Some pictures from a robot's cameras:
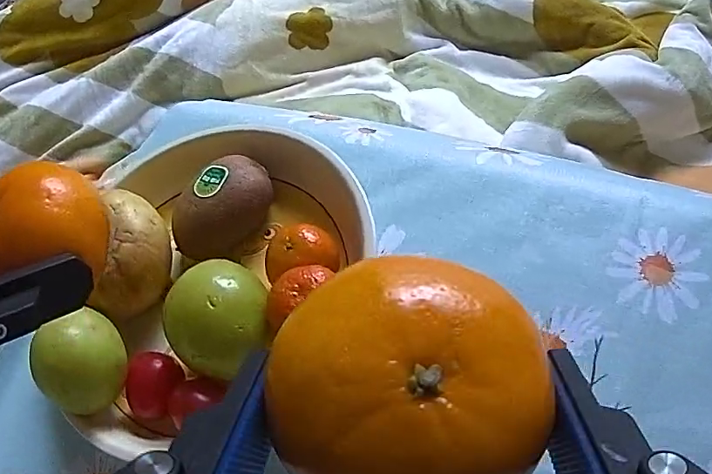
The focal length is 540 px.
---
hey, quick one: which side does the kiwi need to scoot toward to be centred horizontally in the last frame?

Right.

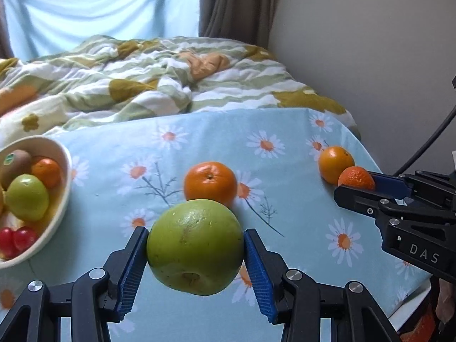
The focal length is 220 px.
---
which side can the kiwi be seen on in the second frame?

Left.

